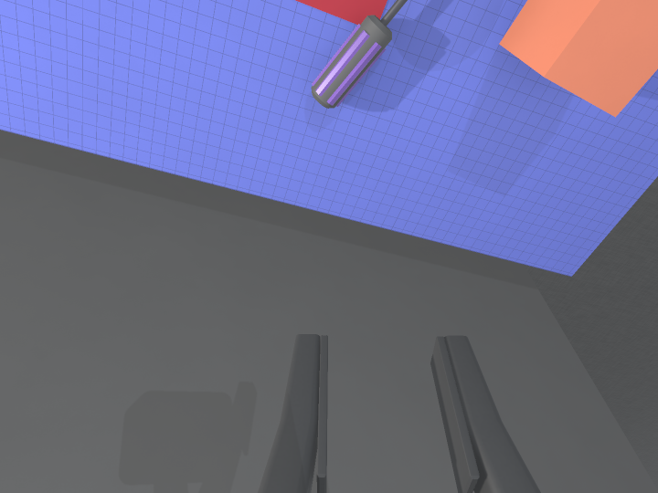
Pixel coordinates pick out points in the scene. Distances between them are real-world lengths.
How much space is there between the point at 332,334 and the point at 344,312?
3.0 cm

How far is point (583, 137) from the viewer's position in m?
0.357

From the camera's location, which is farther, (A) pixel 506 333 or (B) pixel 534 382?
(A) pixel 506 333

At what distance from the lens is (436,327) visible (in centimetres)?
39.9

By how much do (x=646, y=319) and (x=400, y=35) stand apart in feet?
5.573

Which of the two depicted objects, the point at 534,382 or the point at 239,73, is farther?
the point at 534,382

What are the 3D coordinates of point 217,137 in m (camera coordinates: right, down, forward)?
(-0.086, -0.084, 0.346)

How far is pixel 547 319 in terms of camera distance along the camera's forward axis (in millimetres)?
466

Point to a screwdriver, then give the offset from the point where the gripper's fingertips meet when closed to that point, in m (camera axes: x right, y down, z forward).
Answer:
[354,58], offset (0.002, -0.151, 0.167)

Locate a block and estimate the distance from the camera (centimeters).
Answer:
[589,47], 24.4 centimeters

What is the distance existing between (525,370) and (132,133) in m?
0.377

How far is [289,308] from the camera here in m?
0.359

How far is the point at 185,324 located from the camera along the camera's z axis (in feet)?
1.029

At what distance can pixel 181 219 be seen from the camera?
40.1cm

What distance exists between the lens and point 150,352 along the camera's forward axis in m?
0.288

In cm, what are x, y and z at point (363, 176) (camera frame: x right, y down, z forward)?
(2.8, -5.8, 37.1)

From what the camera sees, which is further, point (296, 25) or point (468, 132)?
point (468, 132)

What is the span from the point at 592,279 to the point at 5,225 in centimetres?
156.3

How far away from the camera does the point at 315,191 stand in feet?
1.240
